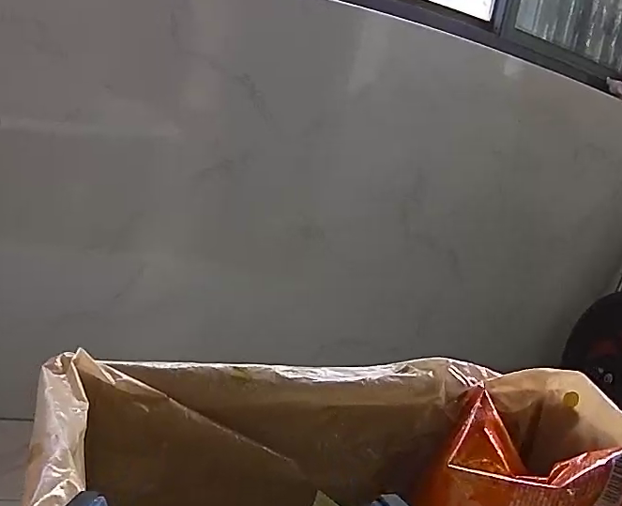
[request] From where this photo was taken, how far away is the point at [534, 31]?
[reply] Approximately 175.2 cm.
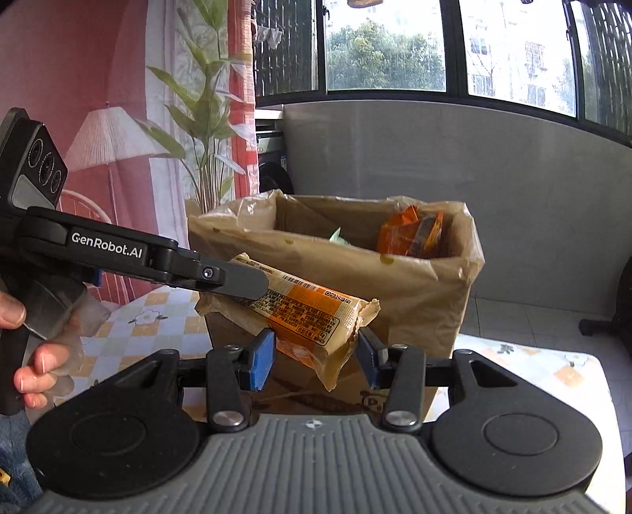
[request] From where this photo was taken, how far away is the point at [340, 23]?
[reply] Approximately 124.4 cm.
